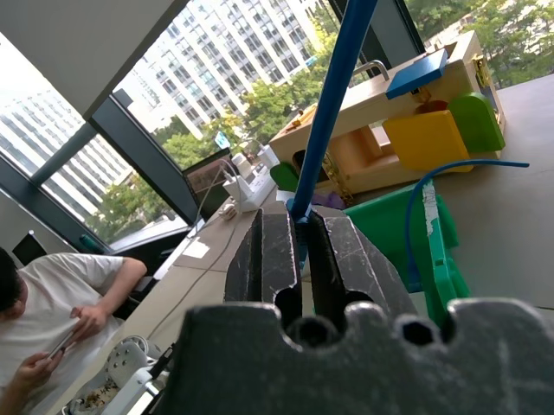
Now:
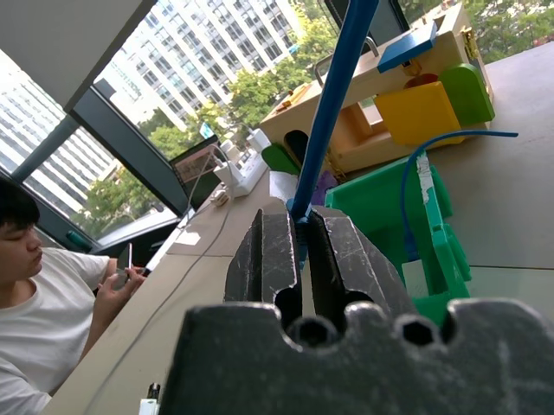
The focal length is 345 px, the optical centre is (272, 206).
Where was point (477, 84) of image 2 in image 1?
[487, 113]
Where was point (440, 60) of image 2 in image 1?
[449, 87]
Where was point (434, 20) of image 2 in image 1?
[446, 47]
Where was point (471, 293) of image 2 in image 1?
hidden
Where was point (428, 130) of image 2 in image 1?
[436, 157]
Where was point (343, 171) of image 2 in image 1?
[350, 192]
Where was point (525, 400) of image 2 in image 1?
on the gripper
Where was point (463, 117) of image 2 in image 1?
[472, 145]
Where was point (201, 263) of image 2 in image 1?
[207, 276]
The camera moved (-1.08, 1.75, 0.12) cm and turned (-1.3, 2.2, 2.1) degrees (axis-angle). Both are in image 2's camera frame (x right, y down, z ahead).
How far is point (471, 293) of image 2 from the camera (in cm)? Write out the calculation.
Match in image 1: hidden, so can't triangulate
Estimated depth ≈ 29.2 cm
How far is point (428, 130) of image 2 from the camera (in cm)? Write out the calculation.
Match in image 1: (436, 157)
Lens distortion: small
Without the rotation = (436, 157) rotated by (1.3, -2.2, -2.1) degrees = (419, 144)
Disparity in y = 144 - 130 = 14 px
Pixels from centre = 144 - 206 = -62 px
Depth = (focal length × move down - pixels from centre × move ahead) / disparity = (345 × 1.75 - (-62) × 0.12) / 14 = (603.75 - (-7.44)) / 14 = 611.19 / 14 = 43.7 cm
